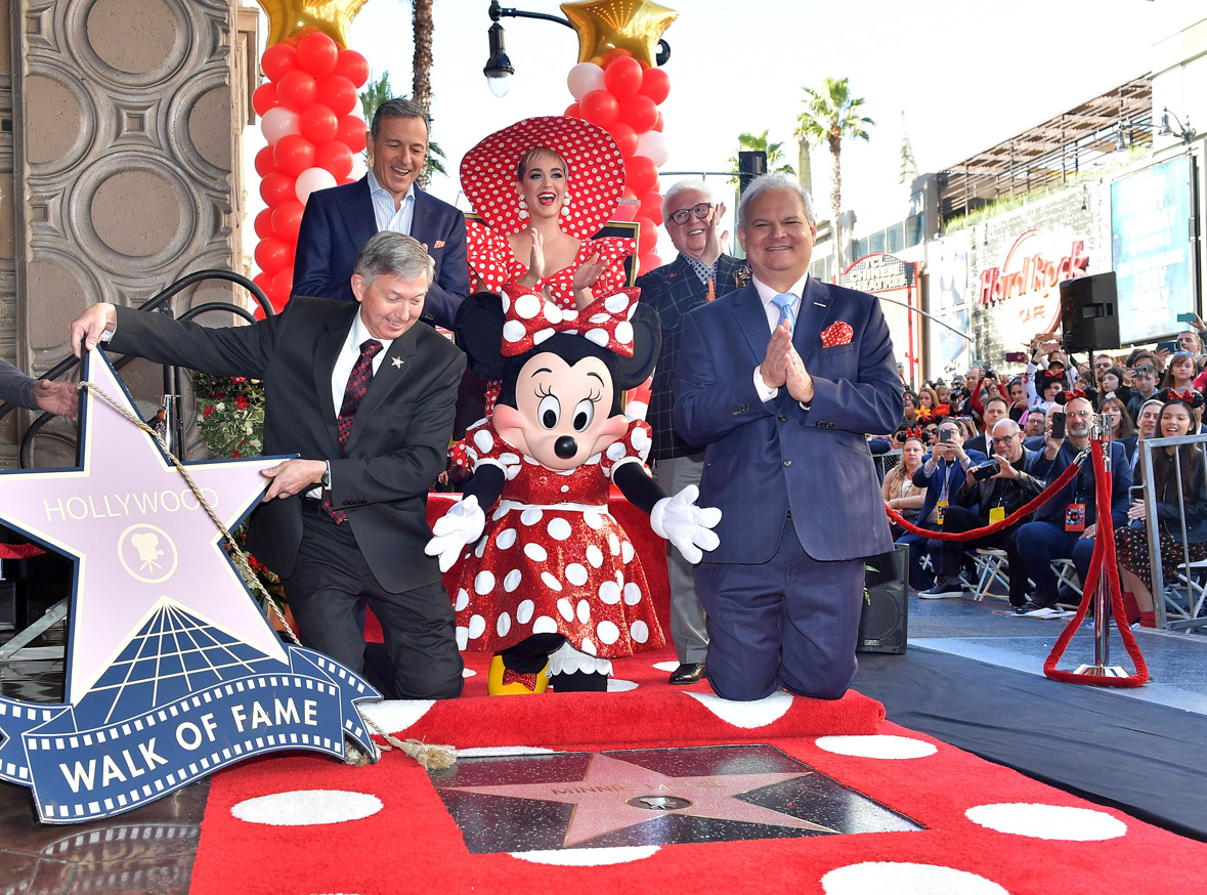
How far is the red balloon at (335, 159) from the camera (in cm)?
810.9
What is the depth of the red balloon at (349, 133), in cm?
828.1
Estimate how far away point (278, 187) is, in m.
8.172
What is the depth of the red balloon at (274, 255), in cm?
806.2
